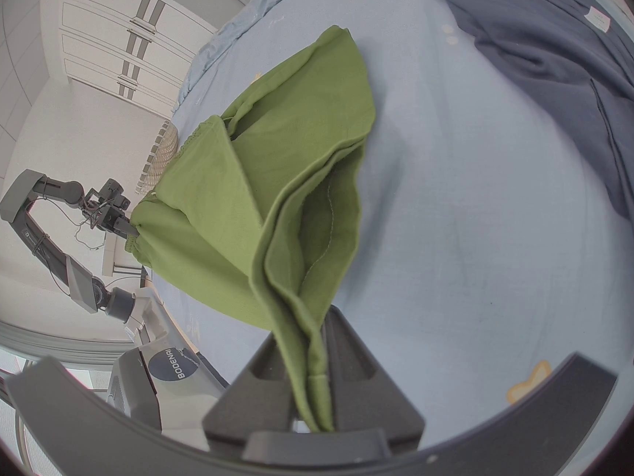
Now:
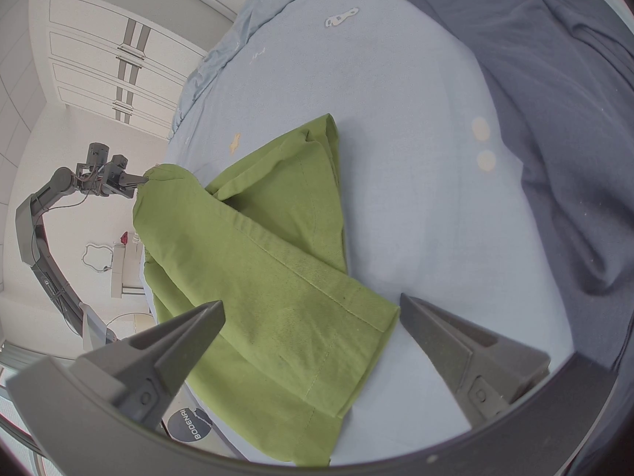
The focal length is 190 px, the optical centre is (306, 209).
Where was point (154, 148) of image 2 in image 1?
[154, 126]
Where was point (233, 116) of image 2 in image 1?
[254, 63]
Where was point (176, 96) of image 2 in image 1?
[182, 73]
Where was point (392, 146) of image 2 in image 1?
[391, 44]
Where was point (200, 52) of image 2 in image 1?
[212, 30]
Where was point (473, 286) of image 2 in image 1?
[459, 94]
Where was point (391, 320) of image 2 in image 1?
moved
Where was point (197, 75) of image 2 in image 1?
[209, 47]
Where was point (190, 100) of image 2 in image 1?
[200, 71]
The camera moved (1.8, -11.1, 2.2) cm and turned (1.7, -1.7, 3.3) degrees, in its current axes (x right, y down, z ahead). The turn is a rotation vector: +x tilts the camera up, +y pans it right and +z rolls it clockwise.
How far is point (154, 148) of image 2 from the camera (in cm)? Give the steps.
Match in image 1: (154, 126)
Lens distortion: too large to triangulate
Depth by eye ≈ 202.1 cm
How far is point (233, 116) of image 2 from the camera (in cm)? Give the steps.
Match in image 1: (254, 63)
Lens distortion: too large to triangulate
Depth by eye ≈ 30.7 cm
